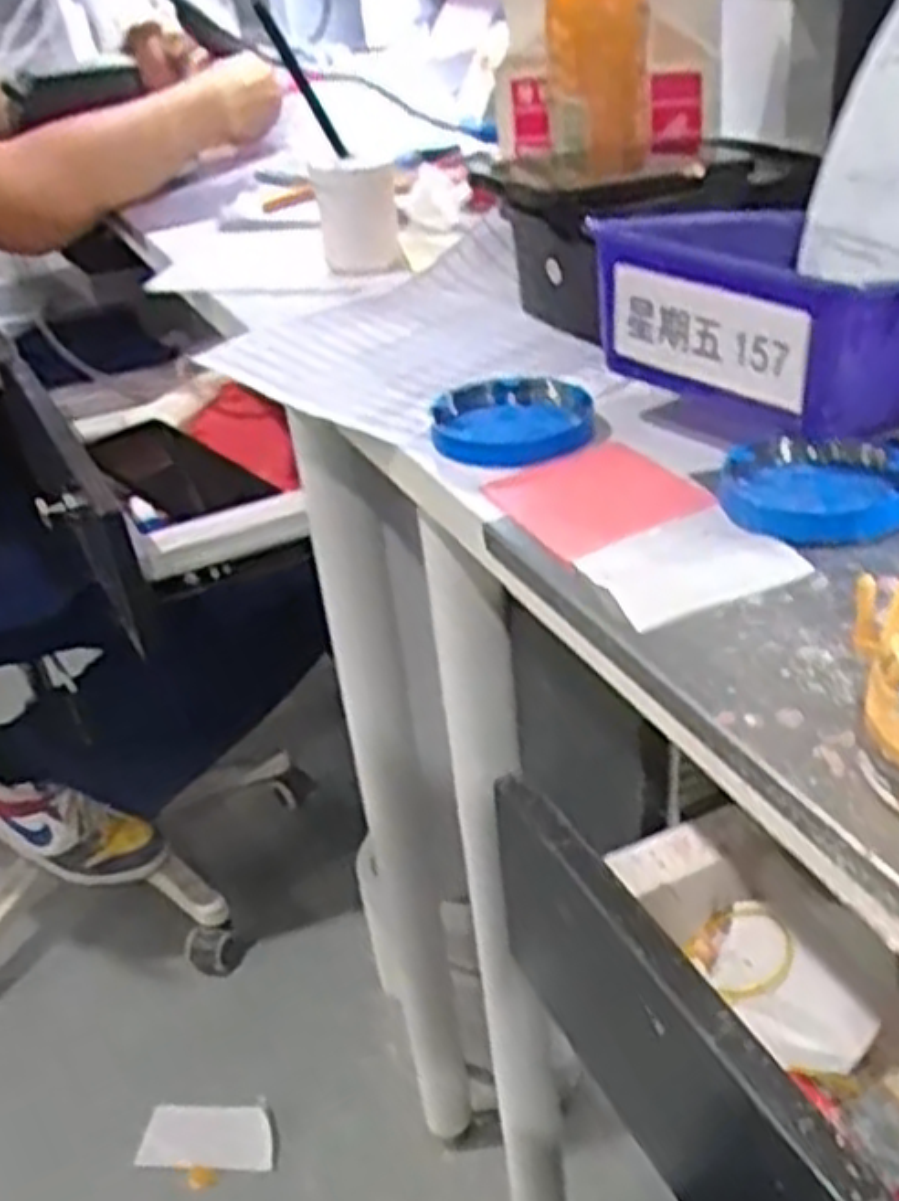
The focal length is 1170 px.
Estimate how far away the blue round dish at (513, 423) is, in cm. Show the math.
Endpoints: (430, 424), (596, 424)
True span: about 8.1 cm
Apparent span = 596 - 430 = 166 px
Distance from the camera = focal length * true span / apparent span = 1170 * 8.1 / 166 = 57.1 cm
